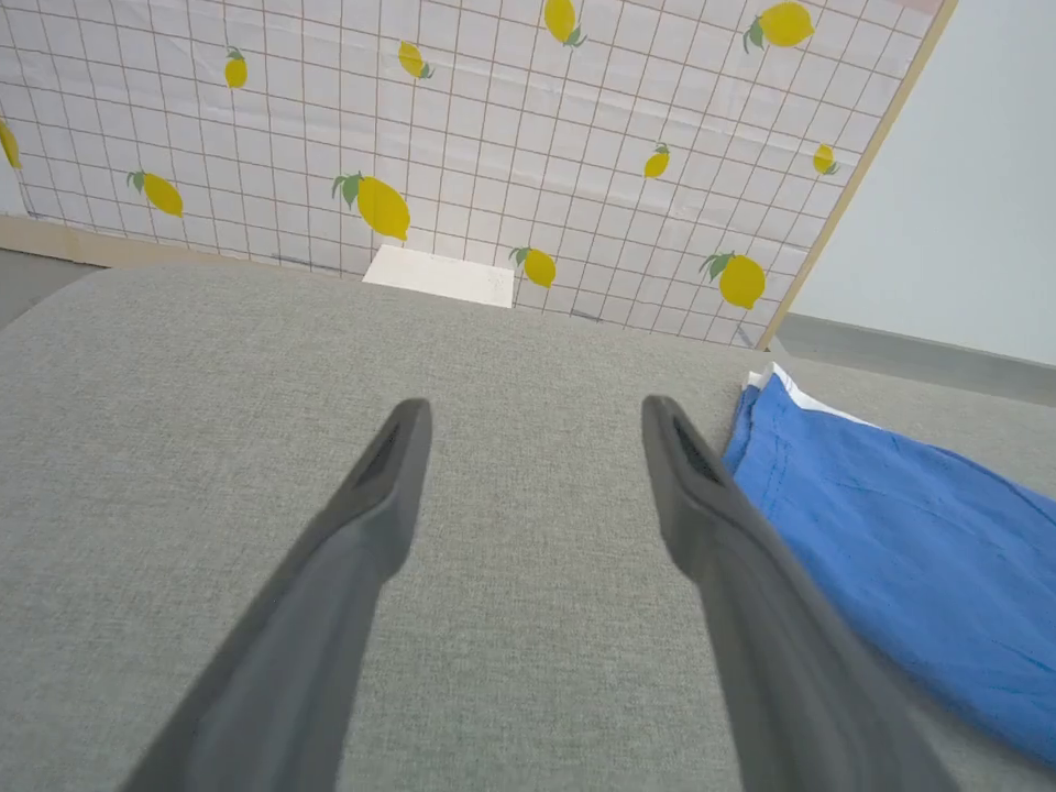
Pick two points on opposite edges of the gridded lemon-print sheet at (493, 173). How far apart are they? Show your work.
True size ≈ 125.4 cm
Endpoints: (19, 173), (858, 173)
Apparent size = 858 - 19 = 839 px
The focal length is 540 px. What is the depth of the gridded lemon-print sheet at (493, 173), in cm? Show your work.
Distance = focal length · true size / apparent size = 540 · 125.4 / 839 = 80.7 cm
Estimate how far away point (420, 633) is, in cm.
18.1
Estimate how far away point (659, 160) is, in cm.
75.8
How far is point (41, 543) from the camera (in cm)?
18.5
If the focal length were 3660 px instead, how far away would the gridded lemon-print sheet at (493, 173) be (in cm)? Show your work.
Distance = focal length · true size / apparent size = 3660 · 125.4 / 839 = 547.0 cm
